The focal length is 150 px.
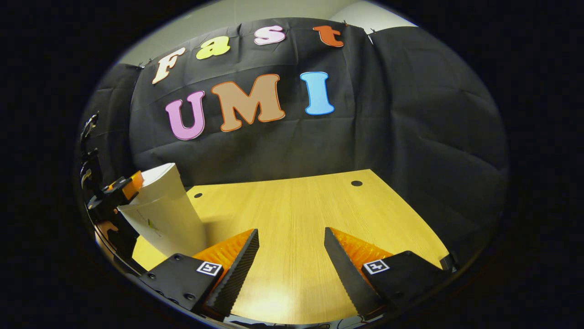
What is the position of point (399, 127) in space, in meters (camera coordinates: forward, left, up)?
(0.618, -0.631, 0.331)

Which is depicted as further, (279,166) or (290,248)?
(279,166)

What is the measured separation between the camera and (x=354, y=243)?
0.356 feet

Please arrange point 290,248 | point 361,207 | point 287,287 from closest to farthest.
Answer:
point 287,287 < point 290,248 < point 361,207

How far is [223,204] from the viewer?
0.58m

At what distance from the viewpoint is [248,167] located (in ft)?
2.50

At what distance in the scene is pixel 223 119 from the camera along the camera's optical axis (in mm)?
653

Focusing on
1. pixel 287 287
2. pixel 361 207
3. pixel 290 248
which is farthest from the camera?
pixel 361 207

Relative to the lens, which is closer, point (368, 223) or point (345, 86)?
point (368, 223)

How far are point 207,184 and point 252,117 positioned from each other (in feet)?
1.65

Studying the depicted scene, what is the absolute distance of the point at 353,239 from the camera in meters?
0.12

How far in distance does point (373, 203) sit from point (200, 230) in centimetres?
58.0

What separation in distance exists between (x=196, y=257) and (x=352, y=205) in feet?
1.60

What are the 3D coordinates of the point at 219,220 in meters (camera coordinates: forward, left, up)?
(0.476, 0.240, -0.167)

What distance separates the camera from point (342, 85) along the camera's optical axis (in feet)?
1.97

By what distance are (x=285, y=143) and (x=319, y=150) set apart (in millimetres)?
173

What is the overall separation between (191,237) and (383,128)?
102.0 cm

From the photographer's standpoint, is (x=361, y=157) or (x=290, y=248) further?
(x=361, y=157)

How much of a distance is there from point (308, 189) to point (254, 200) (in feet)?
0.74

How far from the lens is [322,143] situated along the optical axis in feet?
2.38

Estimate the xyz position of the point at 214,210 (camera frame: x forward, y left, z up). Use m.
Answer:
(0.540, 0.291, -0.140)

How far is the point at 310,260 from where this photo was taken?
30.1cm

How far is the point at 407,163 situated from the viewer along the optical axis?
2.079 ft
